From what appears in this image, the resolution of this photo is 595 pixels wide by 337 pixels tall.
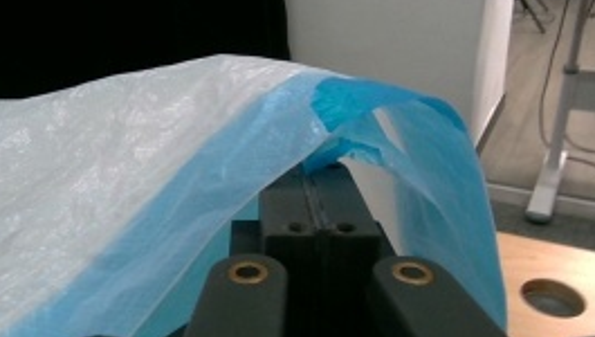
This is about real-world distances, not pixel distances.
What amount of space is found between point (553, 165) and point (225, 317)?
197.8cm

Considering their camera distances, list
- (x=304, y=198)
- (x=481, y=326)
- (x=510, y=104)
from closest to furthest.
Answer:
(x=481, y=326)
(x=304, y=198)
(x=510, y=104)

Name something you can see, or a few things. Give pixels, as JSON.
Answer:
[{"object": "blue hem", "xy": [349, 111]}]

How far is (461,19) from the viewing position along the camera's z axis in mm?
1675

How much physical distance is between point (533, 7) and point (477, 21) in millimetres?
3053

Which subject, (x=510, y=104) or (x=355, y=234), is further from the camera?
(x=510, y=104)

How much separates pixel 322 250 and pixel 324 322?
0.013 m

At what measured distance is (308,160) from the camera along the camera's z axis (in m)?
0.135

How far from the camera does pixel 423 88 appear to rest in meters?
1.837

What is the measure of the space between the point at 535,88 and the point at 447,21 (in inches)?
47.21

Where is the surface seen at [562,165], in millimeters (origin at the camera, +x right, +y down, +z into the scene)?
(987, -13, 1910)

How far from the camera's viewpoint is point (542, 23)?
3.861m

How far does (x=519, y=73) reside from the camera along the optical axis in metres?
2.908

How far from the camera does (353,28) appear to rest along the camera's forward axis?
1839mm

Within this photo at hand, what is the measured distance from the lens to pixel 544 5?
170.85 inches

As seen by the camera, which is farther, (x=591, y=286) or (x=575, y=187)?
(x=575, y=187)

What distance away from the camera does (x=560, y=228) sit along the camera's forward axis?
5.222ft

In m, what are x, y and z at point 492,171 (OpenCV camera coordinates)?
(0.734, 0.013, 1.913)
